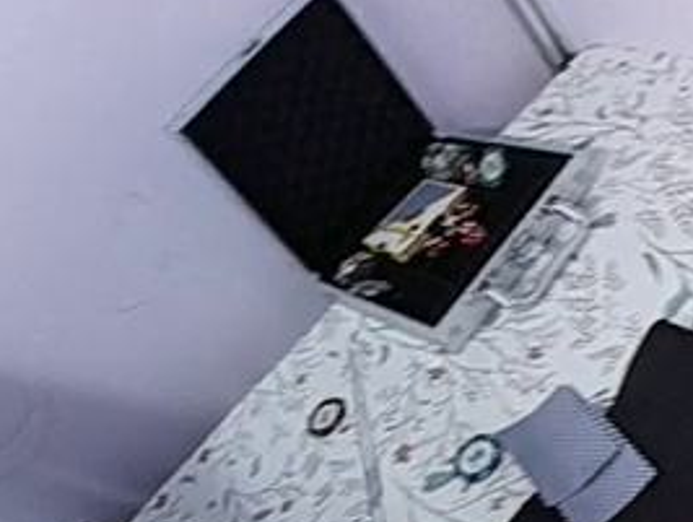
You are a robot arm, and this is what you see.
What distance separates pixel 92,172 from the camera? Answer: around 0.804 metres
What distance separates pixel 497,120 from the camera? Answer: around 0.964 metres
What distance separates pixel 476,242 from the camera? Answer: around 0.777 metres
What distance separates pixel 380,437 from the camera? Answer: around 0.694 metres
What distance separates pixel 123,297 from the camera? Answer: around 0.851 metres
